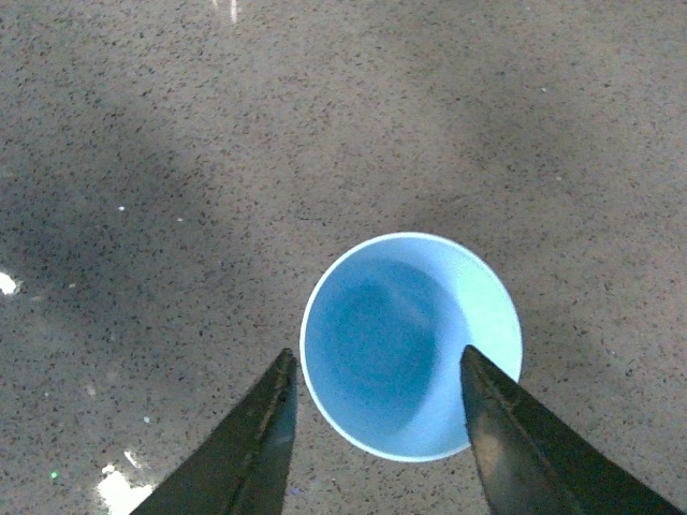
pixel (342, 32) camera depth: 26 cm
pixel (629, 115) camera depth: 27 cm
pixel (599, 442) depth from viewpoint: 23 cm
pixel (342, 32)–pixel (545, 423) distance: 25 cm
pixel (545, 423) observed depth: 7 cm
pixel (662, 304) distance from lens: 25 cm
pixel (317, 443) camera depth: 22 cm
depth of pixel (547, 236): 25 cm
